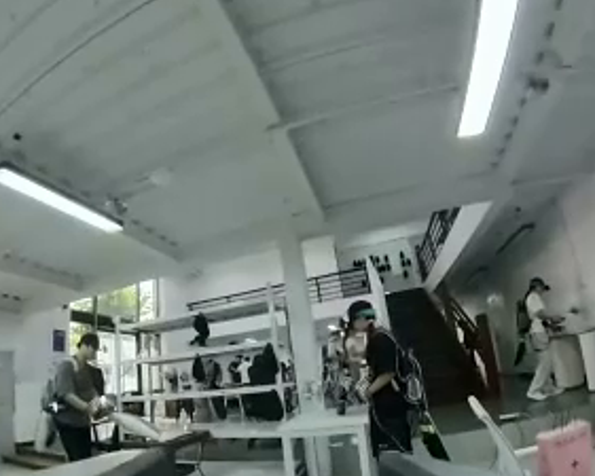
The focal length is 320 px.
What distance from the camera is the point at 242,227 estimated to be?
12.936 feet

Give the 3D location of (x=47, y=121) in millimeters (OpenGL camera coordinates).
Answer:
(-1729, 902, -1872)

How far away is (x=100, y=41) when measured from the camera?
1.530m

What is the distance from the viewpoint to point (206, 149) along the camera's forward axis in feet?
8.407

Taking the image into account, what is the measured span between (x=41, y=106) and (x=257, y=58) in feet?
4.828

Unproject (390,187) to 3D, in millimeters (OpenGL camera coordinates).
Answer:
(1038, 579, -3582)

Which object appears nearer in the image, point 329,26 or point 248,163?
point 329,26

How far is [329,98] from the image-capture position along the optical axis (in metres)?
2.291

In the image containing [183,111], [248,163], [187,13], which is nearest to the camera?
[187,13]

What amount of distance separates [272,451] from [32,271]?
4064mm

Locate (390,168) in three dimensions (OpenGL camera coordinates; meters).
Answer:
(0.942, 0.718, -3.245)

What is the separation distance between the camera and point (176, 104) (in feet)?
6.860

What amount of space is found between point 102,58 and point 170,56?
404 millimetres

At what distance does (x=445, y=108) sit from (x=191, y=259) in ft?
10.726

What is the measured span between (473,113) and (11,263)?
5.287m

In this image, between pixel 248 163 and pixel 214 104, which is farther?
pixel 248 163

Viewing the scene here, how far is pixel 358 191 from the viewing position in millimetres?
3581

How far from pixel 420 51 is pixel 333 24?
24.98 inches

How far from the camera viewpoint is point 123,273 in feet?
14.235

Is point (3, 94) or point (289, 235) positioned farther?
point (289, 235)

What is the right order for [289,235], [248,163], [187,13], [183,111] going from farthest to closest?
[289,235] > [248,163] > [183,111] > [187,13]

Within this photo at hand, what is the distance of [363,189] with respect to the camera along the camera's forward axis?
355.1cm

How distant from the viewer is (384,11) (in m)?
1.711
